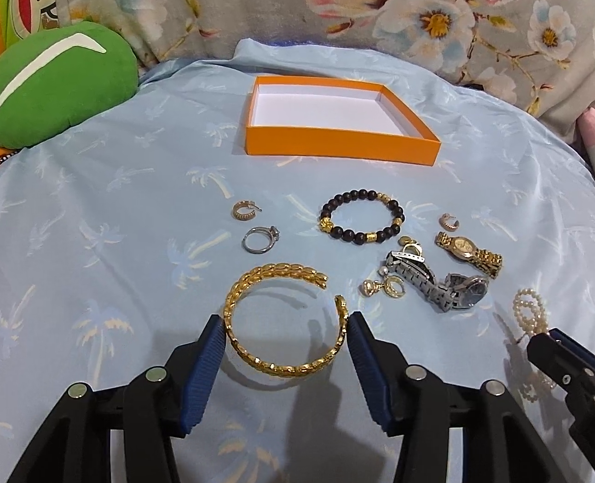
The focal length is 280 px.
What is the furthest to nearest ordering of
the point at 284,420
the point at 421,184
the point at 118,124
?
the point at 118,124
the point at 421,184
the point at 284,420

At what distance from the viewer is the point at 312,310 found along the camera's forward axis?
0.154 metres

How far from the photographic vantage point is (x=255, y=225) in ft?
0.650

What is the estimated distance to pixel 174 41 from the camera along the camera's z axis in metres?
0.438

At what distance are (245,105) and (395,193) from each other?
0.811 feet

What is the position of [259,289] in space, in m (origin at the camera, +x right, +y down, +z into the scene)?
(-0.022, 0.028, 0.161)

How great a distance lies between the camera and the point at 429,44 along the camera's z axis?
0.431 metres

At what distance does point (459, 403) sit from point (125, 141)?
38.0 centimetres

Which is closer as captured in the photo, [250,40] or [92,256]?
[92,256]

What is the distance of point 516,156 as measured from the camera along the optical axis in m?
0.336

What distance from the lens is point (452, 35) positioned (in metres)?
0.401

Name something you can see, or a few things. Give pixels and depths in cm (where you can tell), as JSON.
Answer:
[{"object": "braided gold open bangle", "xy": [284, 315]}, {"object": "green cushion", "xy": [54, 85]}, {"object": "grey floral blanket", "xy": [376, 7]}, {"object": "pale blue sheet", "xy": [54, 269], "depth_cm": 15.1}]

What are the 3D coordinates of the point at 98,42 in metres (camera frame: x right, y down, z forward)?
(-0.381, -0.394, 0.343)

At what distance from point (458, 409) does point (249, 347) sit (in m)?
0.102

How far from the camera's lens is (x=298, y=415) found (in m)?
0.113

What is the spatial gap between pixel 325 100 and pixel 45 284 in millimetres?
417

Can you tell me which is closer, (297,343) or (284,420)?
(284,420)

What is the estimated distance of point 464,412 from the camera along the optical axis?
6.1 cm
